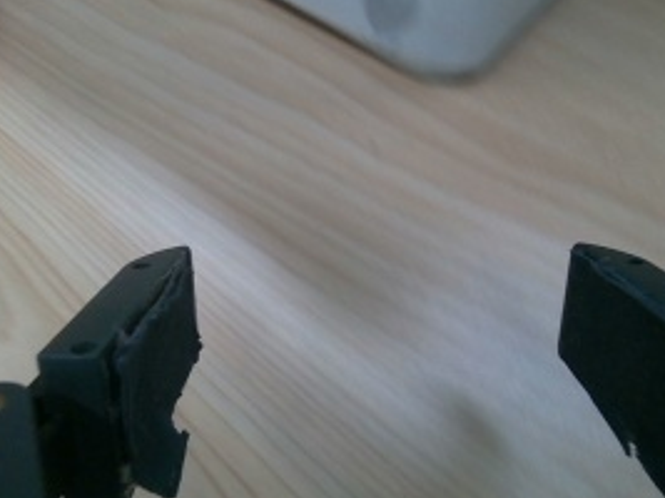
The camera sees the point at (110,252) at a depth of 141 millimetres.
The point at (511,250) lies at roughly 144 millimetres from the camera.
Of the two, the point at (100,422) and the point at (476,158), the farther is the point at (476,158).
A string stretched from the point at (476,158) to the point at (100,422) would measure 127 millimetres.
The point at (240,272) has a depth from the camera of 139 millimetres.
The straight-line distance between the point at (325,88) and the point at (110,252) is 81 millimetres.
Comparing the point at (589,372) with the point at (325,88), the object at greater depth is the point at (325,88).
